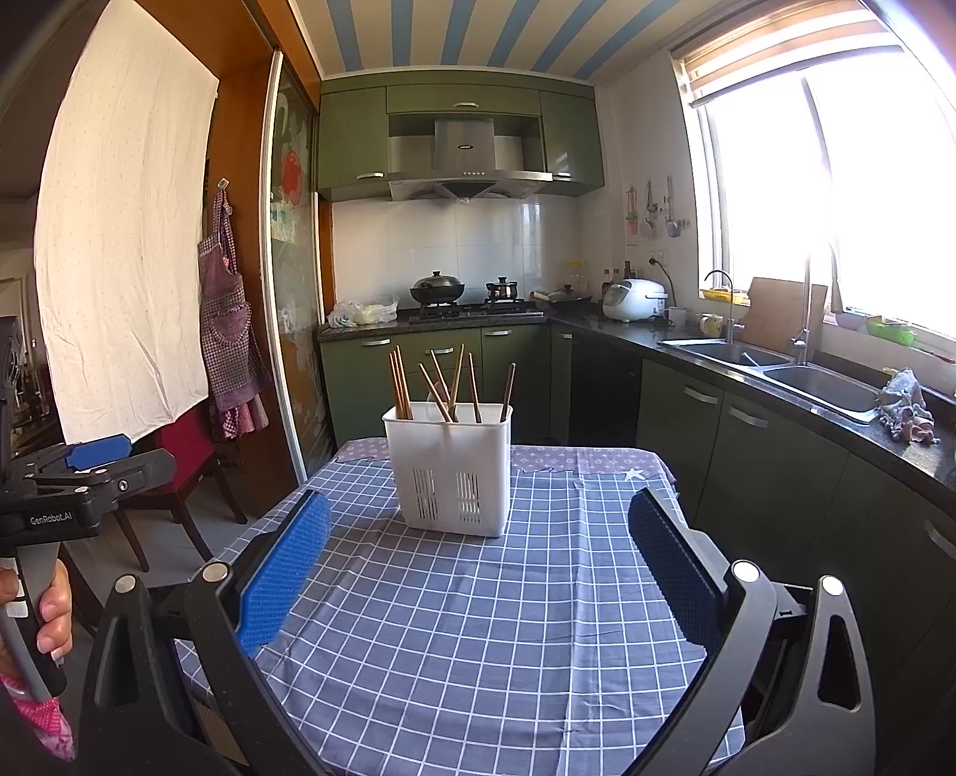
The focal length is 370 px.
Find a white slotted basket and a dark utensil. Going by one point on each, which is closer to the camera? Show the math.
White slotted basket: pixel (453, 470), depth ≈ 41.3 cm
Dark utensil: pixel (440, 289), depth ≈ 202.1 cm
Compare the depths: 41.3 < 202.1
Closer: white slotted basket
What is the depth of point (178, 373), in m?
0.964
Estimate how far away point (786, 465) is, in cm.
58.2
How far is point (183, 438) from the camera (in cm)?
110.1
